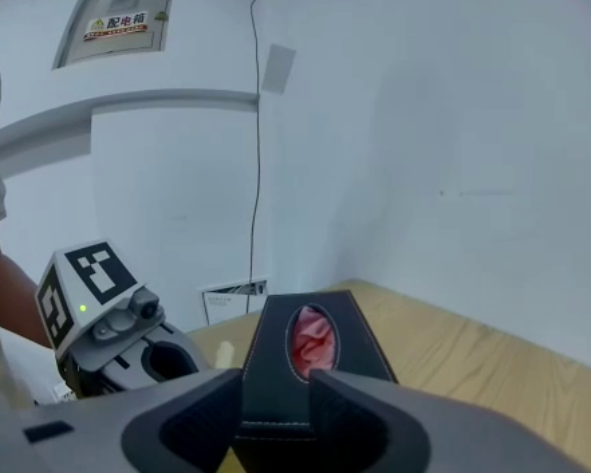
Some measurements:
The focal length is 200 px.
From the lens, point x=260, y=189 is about 86.0 centimetres away.
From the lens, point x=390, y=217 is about 47.1 centimetres away.
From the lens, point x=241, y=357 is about 27.7 centimetres away.
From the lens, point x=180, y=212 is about 69.8 centimetres away.
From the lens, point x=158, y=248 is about 66.3 centimetres away.
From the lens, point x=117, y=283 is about 12.8 centimetres away.
